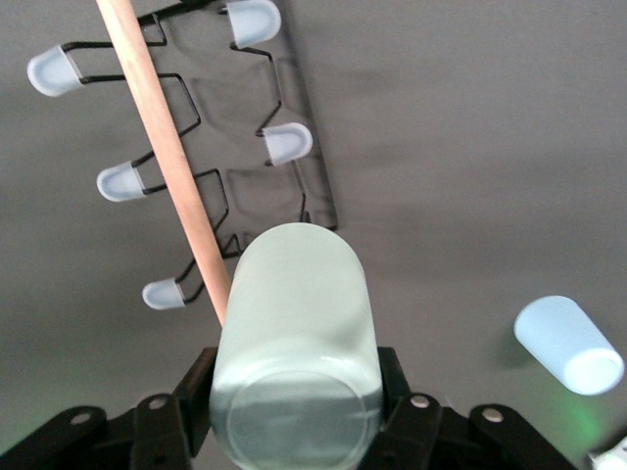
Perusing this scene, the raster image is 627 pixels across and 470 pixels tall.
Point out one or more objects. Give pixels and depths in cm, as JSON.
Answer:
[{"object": "pale green cup", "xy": [294, 333], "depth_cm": 11.7}]

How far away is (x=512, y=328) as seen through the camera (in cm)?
44.4

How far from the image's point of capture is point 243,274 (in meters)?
0.166

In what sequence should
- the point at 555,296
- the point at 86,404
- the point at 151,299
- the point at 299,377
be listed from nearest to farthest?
the point at 299,377, the point at 151,299, the point at 555,296, the point at 86,404

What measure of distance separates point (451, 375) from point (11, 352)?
20.91 inches

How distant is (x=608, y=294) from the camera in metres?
0.428

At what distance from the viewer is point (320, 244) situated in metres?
0.175

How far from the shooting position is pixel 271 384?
11.1 centimetres

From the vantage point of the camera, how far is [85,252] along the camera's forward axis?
39.8cm

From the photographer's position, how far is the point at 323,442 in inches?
4.62

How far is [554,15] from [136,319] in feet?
1.673

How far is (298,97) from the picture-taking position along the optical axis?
34.4 cm

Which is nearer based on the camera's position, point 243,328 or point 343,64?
point 243,328

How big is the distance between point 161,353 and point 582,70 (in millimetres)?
526

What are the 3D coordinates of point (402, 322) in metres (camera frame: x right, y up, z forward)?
(0.100, -0.100, 0.438)

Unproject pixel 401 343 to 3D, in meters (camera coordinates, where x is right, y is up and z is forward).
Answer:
(0.101, -0.127, 0.450)

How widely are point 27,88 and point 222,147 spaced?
17.8 centimetres
